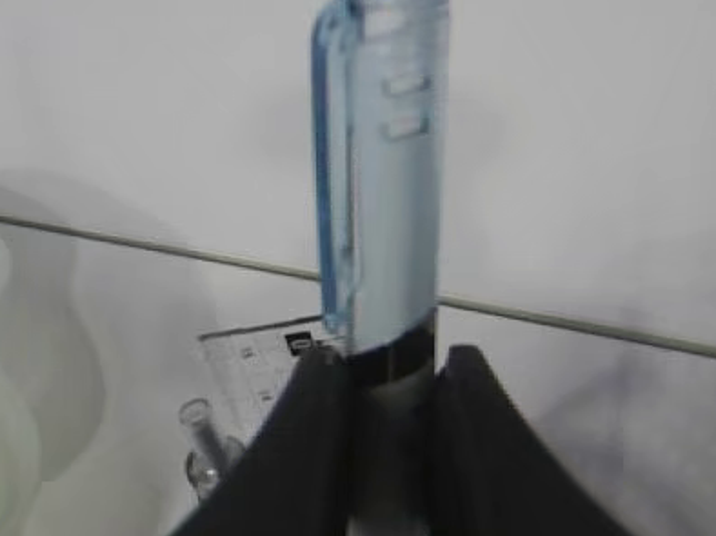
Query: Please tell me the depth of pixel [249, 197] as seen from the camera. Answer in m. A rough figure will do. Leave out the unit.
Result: 0.34
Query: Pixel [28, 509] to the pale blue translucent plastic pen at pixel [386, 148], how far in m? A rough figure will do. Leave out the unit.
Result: 0.24
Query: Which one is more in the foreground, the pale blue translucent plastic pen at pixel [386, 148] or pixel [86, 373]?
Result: pale blue translucent plastic pen at pixel [386, 148]
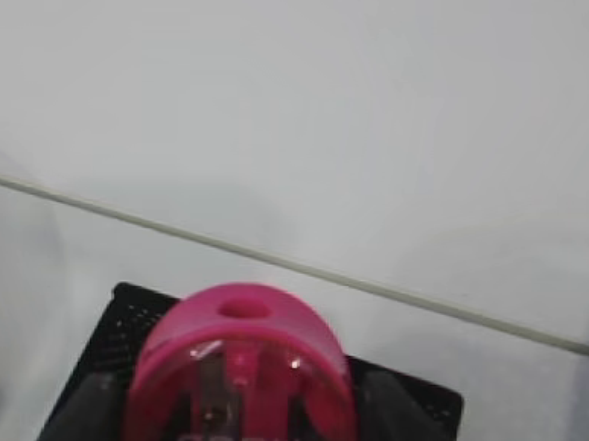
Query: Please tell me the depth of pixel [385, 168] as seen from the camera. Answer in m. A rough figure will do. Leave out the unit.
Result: 0.31
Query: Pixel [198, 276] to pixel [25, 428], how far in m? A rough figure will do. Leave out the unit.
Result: 0.08
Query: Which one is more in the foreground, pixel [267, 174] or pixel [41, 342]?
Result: pixel [41, 342]
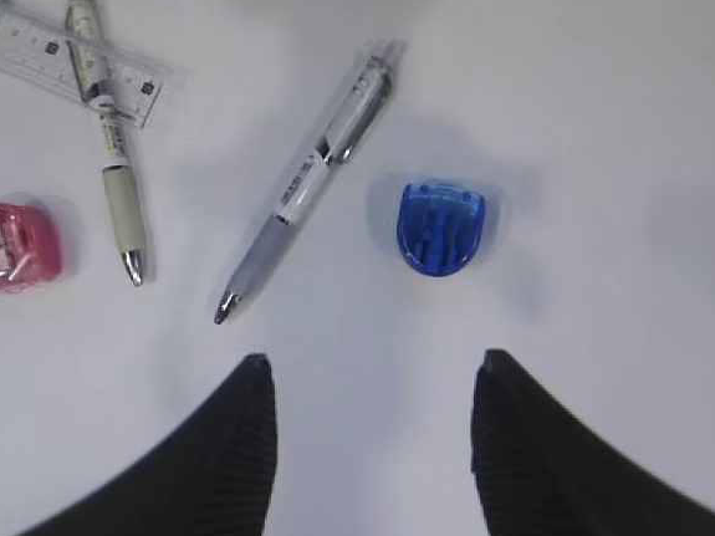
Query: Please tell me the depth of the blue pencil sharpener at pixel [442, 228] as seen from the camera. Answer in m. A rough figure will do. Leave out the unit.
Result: 0.26
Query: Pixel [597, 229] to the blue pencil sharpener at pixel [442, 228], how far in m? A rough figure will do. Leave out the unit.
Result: 0.07
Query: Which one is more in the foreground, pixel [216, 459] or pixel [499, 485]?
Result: pixel [216, 459]
